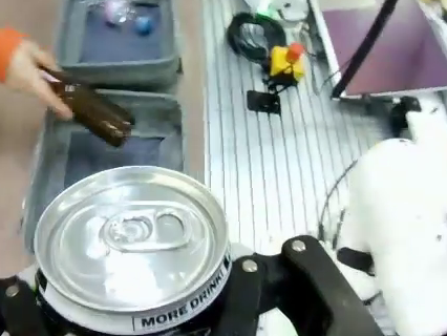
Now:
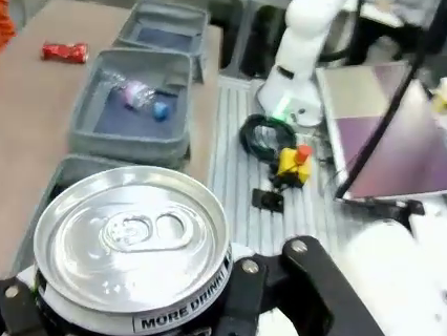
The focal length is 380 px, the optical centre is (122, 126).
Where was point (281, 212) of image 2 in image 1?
[278, 113]
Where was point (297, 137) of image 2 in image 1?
[285, 32]
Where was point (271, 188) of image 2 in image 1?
[265, 89]
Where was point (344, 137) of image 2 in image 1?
[333, 32]
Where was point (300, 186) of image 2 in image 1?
[295, 84]
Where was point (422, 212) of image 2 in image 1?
[418, 109]
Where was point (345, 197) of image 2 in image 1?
[341, 96]
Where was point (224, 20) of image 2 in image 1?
out of view
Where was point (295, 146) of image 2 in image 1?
[285, 43]
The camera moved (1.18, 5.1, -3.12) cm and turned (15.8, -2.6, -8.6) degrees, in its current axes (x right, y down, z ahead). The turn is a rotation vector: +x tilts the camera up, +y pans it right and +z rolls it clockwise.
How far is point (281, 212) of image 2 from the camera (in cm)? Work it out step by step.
In image 1: (278, 113)
Lens distortion: too large to triangulate
Estimated depth ≈ 82.8 cm
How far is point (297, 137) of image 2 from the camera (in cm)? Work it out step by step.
In image 1: (285, 32)
Lens distortion: too large to triangulate
Estimated depth ≈ 100.4 cm
